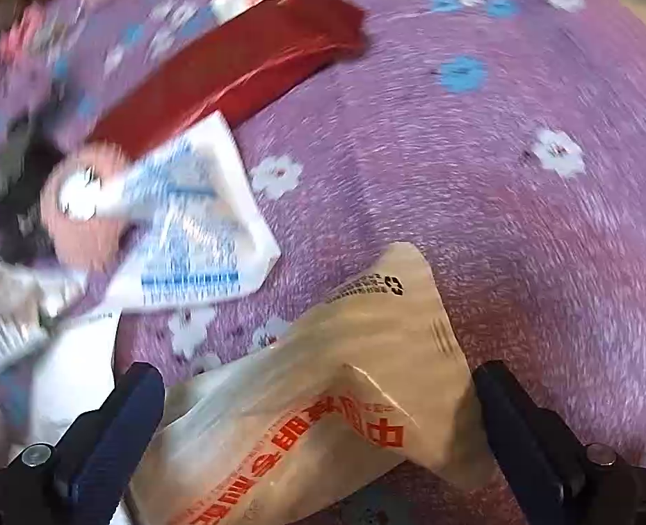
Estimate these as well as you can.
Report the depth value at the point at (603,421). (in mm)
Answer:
105 millimetres
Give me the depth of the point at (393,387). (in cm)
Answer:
9.6 centimetres
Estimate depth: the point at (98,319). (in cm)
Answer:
16.8 centimetres
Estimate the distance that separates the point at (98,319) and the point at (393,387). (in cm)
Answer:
13.4 centimetres
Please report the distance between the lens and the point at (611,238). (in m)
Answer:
0.132 metres
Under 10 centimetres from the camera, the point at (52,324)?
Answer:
no
